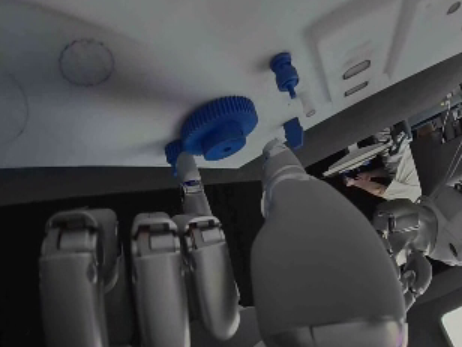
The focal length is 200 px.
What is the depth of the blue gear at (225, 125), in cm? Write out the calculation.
Physical size: about 5.4 cm
Opposite edges: (184, 146), (255, 111)
Apparent size = sqrt((255 - 184)^2 + (146 - 111)^2) = 79 px
Depth = focal length * physical size / apparent size = 200 * 5.4 / 79 = 13.7 cm
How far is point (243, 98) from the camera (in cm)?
13.3
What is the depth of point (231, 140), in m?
0.140
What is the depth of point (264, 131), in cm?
21.2
